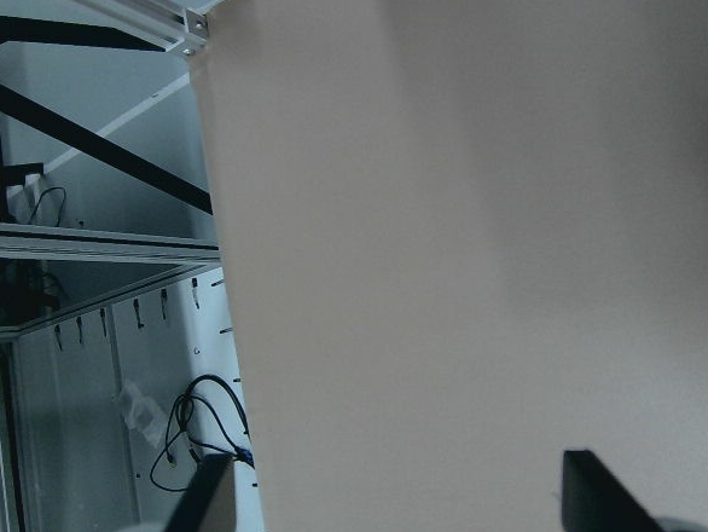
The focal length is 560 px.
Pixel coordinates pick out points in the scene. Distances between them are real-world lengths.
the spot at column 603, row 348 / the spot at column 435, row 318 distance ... 11.4 cm
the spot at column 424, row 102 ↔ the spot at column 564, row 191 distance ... 13.0 cm
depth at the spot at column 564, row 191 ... 37.3 cm
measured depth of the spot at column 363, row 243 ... 45.1 cm
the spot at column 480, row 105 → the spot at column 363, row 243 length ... 13.7 cm
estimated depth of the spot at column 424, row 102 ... 43.4 cm
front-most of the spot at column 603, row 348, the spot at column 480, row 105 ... The spot at column 603, row 348
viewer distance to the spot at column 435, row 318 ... 41.3 cm
